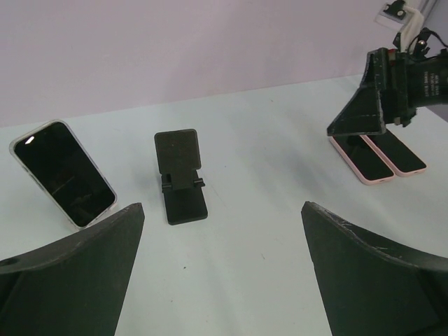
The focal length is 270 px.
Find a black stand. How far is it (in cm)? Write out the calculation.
Pixel: (178, 146)
Edges: (174, 131), (188, 221)
Size in the image = √((188 - 174)² + (221 - 131)²) = 91 px
True size ≈ 15.5 cm
Depth = focal length · true size / size in the image = 270 · 15.5 / 91 = 46.0 cm
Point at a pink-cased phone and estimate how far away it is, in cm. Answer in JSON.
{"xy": [386, 178], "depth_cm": 55.4}
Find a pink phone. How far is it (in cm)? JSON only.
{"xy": [402, 160], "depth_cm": 58.9}
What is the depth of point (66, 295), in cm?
7.8
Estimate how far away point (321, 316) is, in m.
0.38
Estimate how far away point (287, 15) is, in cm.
64.9
